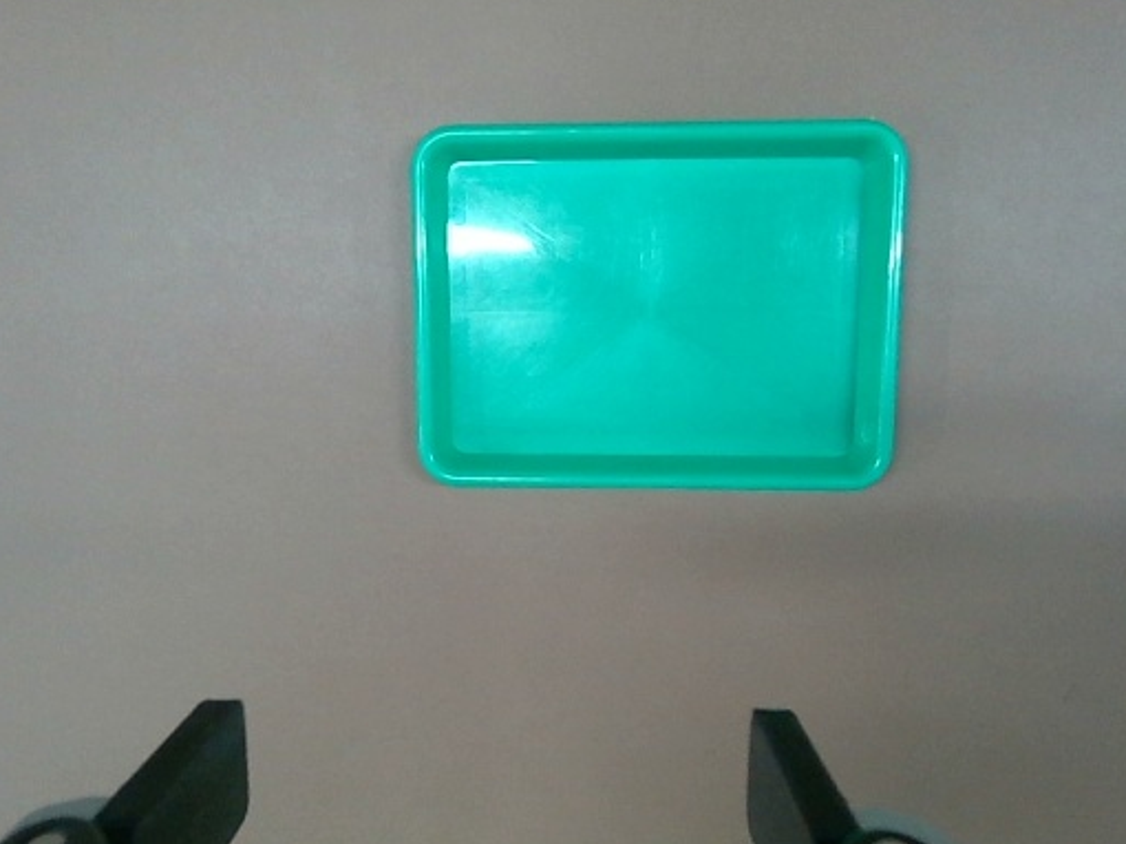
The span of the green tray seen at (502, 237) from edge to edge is 34 cm.
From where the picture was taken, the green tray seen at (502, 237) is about 62 cm away.
